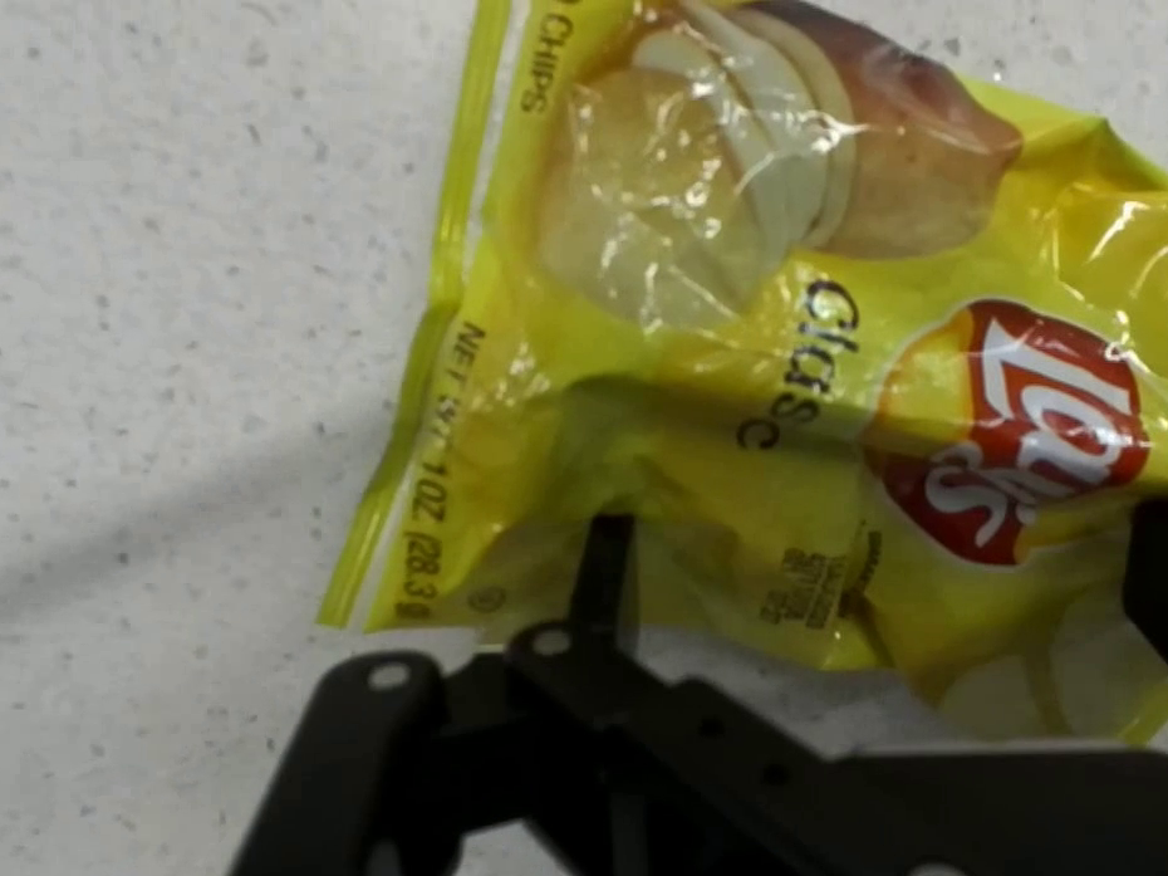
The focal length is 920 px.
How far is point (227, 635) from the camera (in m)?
0.181
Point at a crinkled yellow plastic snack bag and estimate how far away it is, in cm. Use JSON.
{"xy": [850, 328], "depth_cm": 13.3}
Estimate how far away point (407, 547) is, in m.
0.144
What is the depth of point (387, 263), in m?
0.162
